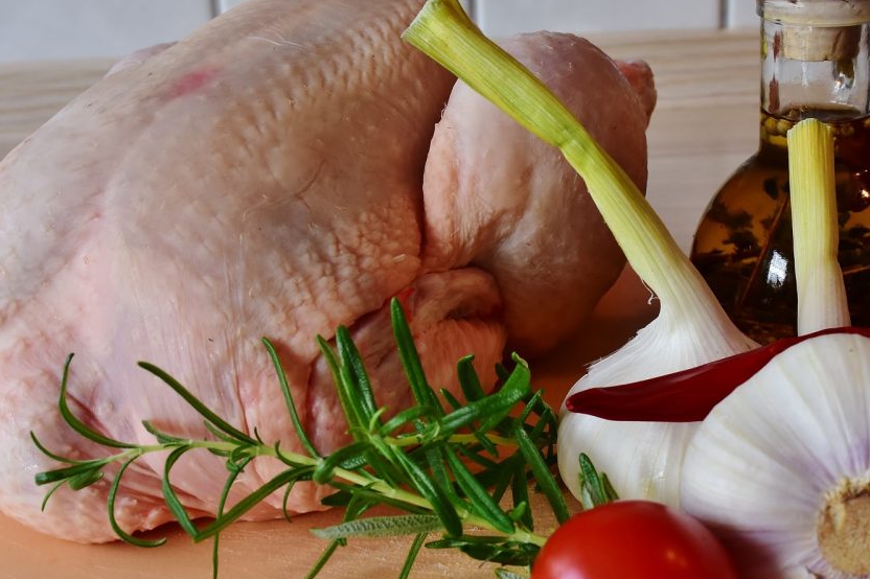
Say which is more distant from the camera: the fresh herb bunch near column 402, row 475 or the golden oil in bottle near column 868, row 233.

golden oil in bottle

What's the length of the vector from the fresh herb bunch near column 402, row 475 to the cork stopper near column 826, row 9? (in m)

0.153

